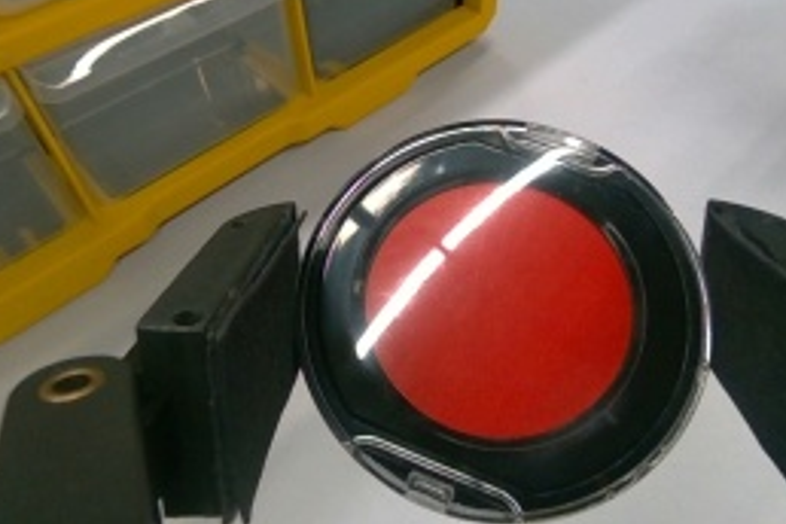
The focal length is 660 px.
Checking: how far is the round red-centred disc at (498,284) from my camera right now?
The depth is 85 millimetres.
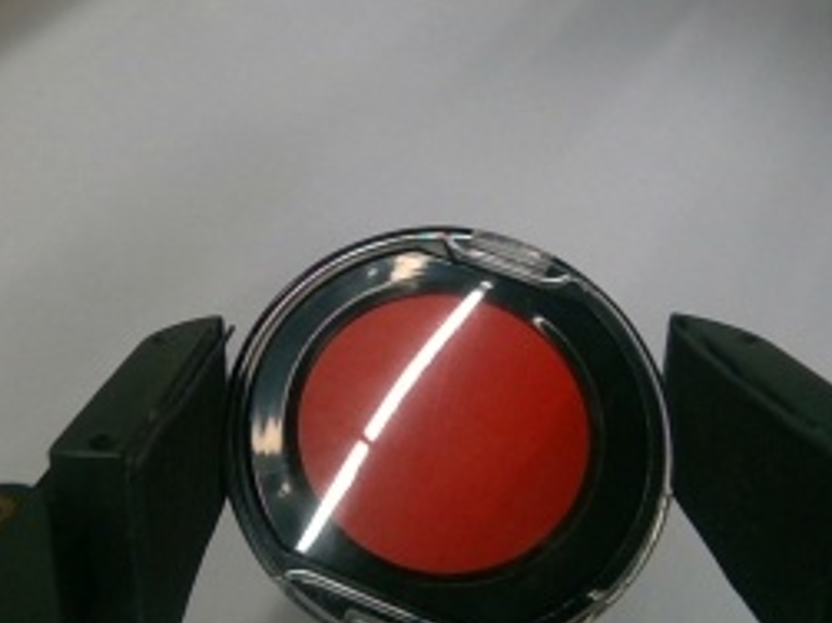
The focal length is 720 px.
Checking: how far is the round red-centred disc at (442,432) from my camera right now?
The depth is 82 millimetres.
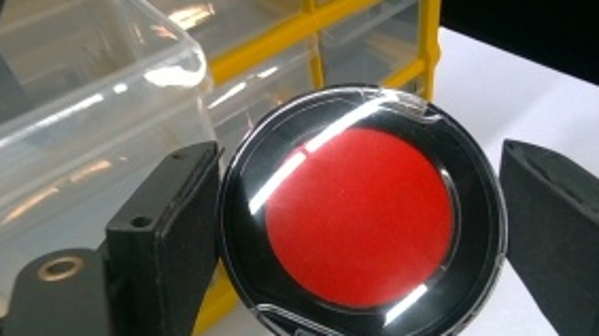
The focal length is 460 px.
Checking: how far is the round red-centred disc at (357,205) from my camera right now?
The depth is 83 millimetres.
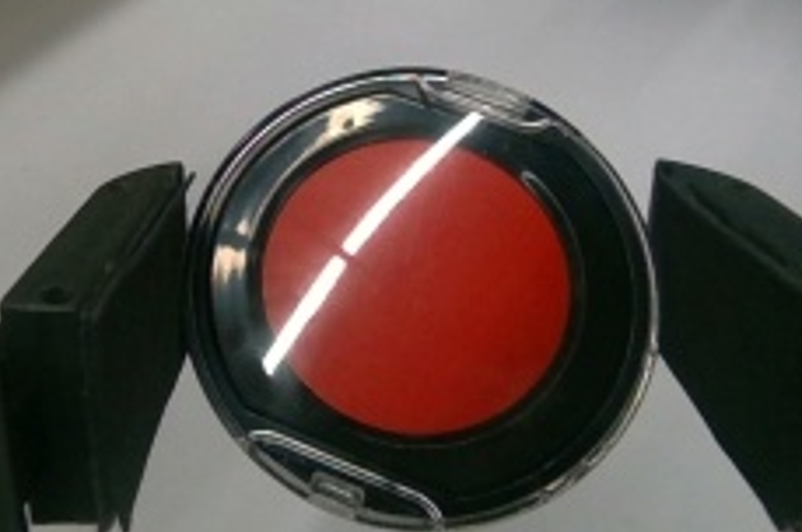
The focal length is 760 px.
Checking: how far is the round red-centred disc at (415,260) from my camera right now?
The depth is 83 millimetres.
